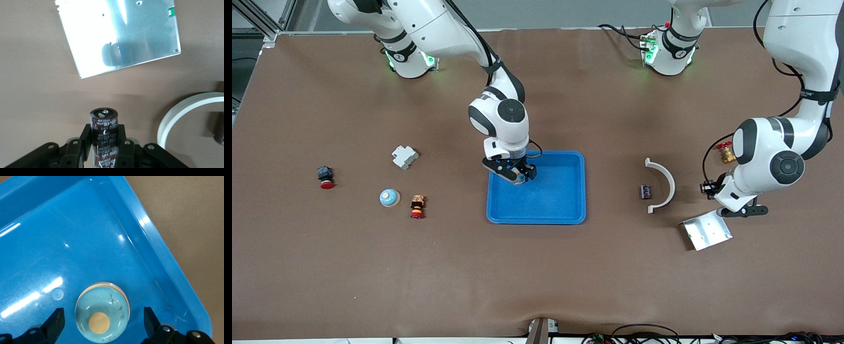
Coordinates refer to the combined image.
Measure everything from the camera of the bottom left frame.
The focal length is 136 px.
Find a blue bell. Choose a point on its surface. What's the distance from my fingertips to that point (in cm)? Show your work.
Where the fingertips would meet: at (103, 309), depth: about 16.4 cm
Blue bell: at (102, 312), depth: about 13.2 cm
Forward = object depth - fingertip depth = 13.2 - 16.4 = -3.2 cm
Right of the fingertips: about 0.1 cm
Down from the fingertips: about -0.8 cm
Straight-line distance = sqrt(forward^2 + right^2 + down^2) = sqrt((-3.2)^2 + 0.1^2 + (-0.8)^2) = 3.3 cm
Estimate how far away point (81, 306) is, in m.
0.144
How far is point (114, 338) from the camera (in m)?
0.139
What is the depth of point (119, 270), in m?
0.171
